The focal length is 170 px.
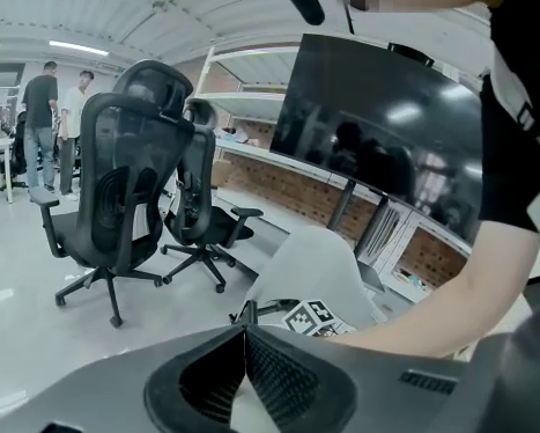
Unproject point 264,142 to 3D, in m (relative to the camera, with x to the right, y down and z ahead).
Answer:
(-0.053, -0.842, 1.969)

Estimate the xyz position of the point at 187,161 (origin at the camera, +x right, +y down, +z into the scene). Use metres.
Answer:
(-0.497, -0.355, 1.004)

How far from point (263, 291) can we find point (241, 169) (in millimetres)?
1855

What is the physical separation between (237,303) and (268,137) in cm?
173.3

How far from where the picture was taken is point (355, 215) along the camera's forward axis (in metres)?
1.61

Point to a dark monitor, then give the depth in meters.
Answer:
[385, 127], 0.728 meters

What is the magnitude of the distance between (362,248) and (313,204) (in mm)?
886

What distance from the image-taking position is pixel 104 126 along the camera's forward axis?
0.36m

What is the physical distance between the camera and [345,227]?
1.66 m

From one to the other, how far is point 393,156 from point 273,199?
52.79 inches

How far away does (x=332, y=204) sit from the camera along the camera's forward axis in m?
1.71

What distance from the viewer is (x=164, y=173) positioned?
2.492 feet

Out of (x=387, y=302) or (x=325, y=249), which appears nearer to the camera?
(x=325, y=249)

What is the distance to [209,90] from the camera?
225.1 centimetres

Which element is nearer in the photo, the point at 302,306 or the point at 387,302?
the point at 302,306

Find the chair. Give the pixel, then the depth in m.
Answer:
[322, 268], 0.562 m

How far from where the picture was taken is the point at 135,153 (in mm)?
536

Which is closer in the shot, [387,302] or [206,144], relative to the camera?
[206,144]

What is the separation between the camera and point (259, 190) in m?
2.03
